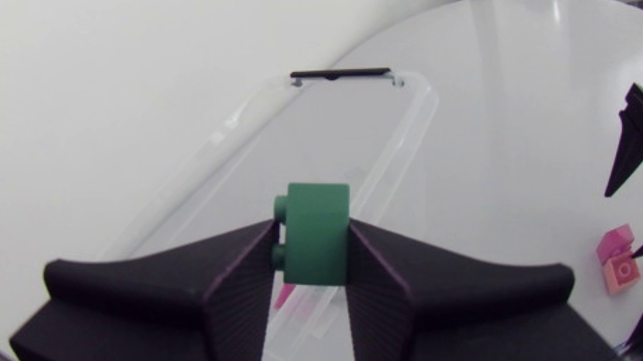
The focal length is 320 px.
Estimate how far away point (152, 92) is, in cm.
48.3
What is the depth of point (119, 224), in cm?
47.8
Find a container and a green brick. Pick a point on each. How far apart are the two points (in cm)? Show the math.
Container: pixel (357, 123), depth ≈ 51.9 cm
Green brick: pixel (317, 234), depth ≈ 9.9 cm
Gap across the image ≈ 9.7 cm
Depth gap = 51.9 − 9.9 = 42.0 cm
Straight-line distance = √(gap across the image² + depth gap²) = √(9.7² + 42.0²) = 43.1 cm
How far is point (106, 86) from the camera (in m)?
0.43
